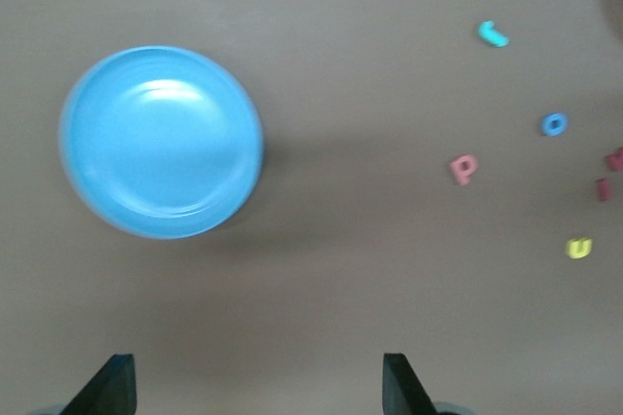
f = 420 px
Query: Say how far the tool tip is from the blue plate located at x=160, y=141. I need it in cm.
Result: Approximately 33.4 cm.
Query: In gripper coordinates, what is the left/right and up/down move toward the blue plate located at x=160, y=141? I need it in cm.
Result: 12.5 cm left, 10.3 cm up.
